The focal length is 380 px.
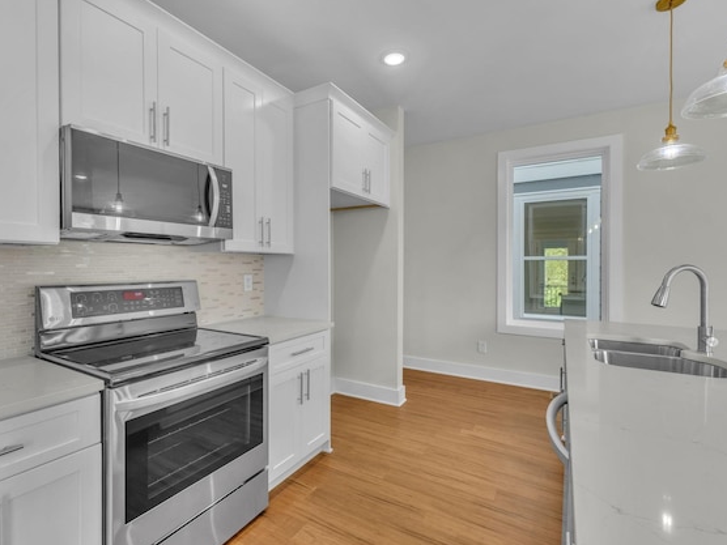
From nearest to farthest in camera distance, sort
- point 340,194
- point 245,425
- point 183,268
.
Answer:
1. point 245,425
2. point 183,268
3. point 340,194

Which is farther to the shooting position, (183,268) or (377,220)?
(377,220)

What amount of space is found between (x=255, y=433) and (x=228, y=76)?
192 centimetres

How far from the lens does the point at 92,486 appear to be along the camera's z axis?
1.23m

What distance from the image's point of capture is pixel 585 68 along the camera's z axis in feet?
9.11

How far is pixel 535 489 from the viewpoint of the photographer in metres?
2.18

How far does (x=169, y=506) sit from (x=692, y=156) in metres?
2.88

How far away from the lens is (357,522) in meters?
1.87

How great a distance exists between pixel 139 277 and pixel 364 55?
1.96m

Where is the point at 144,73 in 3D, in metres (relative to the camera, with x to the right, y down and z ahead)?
(-1.00, -0.91, 1.70)

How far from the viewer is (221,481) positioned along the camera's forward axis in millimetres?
1673

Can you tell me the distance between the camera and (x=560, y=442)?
921 millimetres

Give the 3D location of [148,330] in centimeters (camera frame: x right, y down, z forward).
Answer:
(-111, 30, 191)

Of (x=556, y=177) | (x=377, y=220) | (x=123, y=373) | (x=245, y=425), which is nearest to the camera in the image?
(x=123, y=373)

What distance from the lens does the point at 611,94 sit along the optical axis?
321cm

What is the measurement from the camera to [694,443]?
0.78 m

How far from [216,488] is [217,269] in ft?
4.25

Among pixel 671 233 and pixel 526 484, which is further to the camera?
pixel 671 233

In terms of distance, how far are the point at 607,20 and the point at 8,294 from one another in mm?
3298

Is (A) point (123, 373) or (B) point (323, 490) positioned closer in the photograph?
(A) point (123, 373)

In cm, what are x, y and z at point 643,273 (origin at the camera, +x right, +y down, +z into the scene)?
(245, 1, 345)

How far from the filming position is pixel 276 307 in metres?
2.74

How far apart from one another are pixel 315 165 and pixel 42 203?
1.53 m
